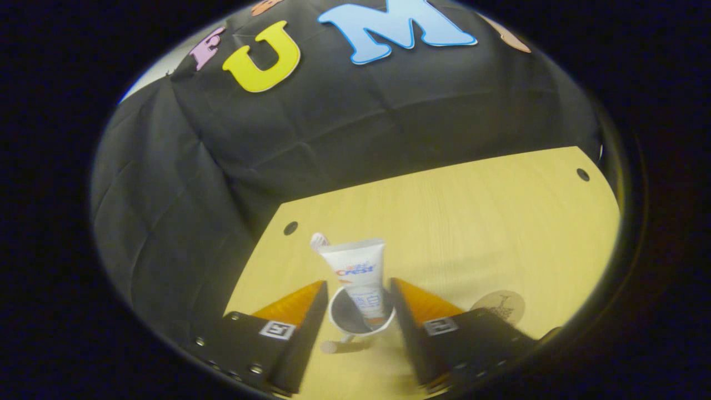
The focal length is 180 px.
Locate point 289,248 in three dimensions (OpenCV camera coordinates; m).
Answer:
(-0.198, 0.148, 0.489)

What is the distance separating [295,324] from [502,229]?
0.360m

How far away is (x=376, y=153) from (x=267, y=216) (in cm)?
63.6

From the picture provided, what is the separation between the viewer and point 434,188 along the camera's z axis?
43.8 centimetres

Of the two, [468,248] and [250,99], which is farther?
[250,99]

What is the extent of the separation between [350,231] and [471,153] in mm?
477

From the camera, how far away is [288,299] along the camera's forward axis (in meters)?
0.110

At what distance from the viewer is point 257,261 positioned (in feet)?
1.659

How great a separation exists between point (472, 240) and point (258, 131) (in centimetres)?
75.6

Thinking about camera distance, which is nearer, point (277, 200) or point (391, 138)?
point (391, 138)

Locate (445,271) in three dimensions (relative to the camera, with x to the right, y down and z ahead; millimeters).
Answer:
(149, 127, 251)

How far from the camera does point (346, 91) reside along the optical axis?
1.402 feet

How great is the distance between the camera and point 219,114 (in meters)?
0.493

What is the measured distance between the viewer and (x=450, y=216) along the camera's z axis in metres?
0.338

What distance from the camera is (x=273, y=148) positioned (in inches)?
23.25

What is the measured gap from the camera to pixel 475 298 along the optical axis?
0.618 feet

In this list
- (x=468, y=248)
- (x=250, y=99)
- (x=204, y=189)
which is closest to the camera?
(x=468, y=248)

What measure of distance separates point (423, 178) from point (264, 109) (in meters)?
0.607

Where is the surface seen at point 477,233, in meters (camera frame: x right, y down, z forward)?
(0.230, 0.061, 0.277)

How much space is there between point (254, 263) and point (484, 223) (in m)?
0.661

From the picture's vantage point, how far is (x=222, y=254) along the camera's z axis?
0.733 m

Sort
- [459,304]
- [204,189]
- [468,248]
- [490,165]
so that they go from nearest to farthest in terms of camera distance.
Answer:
[459,304]
[468,248]
[490,165]
[204,189]

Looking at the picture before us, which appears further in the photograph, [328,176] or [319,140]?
[328,176]
